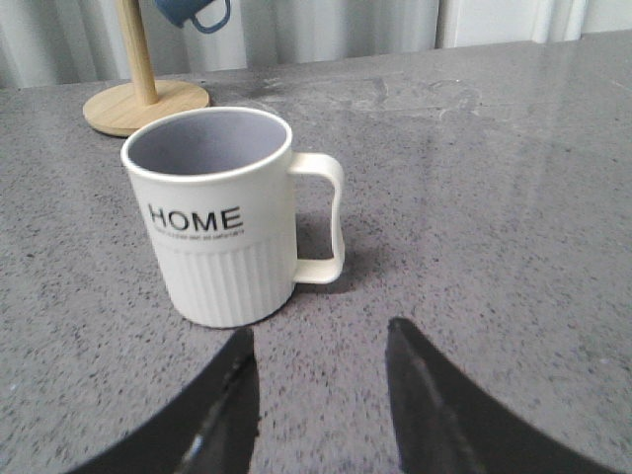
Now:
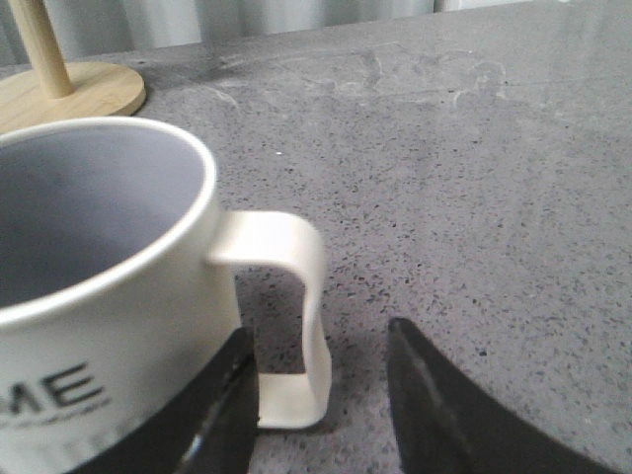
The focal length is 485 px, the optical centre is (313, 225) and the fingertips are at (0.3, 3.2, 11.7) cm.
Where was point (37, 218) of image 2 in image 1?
[187, 160]
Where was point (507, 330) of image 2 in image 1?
[453, 249]
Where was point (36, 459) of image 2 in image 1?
[205, 262]
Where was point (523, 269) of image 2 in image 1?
[470, 219]
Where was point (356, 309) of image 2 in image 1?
[361, 237]
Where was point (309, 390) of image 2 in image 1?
[332, 263]
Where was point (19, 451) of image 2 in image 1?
[198, 255]
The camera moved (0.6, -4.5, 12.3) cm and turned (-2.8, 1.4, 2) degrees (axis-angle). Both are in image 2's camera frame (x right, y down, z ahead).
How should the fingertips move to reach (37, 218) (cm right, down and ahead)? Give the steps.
Same point in image 1: (187, 160)
Lens distortion: small
Corrected for the turn = (187, 160) rotated by (2.8, -1.4, -2) degrees = (171, 140)
Shift in x = 171 - 37 = 134 px
Pixels from centre = 171 - 313 = -142 px
Depth = (focal length * move right - pixels from centre * move ahead) / shift = (485 * 0.6 - (-142) * 12.3) / 134 = (291 - (-1746.6)) / 134 = 2037.6 / 134 = 15.2 cm
Right of the camera = (x - centre x) * depth / focal length = (37 - 313) * 15.2 / 485 = -8.6 cm
Down from the camera = (y - centre y) * depth / focal length = (218 - 225) * 15.2 / 485 = -0.2 cm
From the fingertips = (right, down, depth) - fingertips = (-8.6, -0.2, 15.2) - (0.3, 3.2, 11.7) = (-8.9, -3.4, 3.5) cm
Between the fingers? no
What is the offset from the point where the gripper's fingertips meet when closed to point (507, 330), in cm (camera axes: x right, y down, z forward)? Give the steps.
Same point in image 1: (453, 249)
Lens distortion: small
Corrected for the turn = (453, 249) rotated by (2.8, -1.4, -2) degrees = (440, 221)
Shift in y = 221 - 330 = -109 px
Pixels from centre = 221 - 225 = -4 px
Depth = (focal length * move down - pixels from centre * move ahead) / shift = (485 * (-4.5) - (-4) * 12.3) / (-109) = (-2182.5 - (-49.2)) / (-109) = -2133.3 / (-109) = 19.6 cm
Right of the camera = (x - centre x) * depth / focal length = (507 - 313) * 19.6 / 485 = 7.8 cm
Down from the camera = (y - centre y) * depth / focal length = (330 - 225) * 19.6 / 485 = 4.2 cm
From the fingertips = (right, down, depth) - fingertips = (7.8, 4.2, 19.6) - (0.3, 3.2, 11.7) = (7.5, 1.0, 7.9) cm
Between the fingers? no
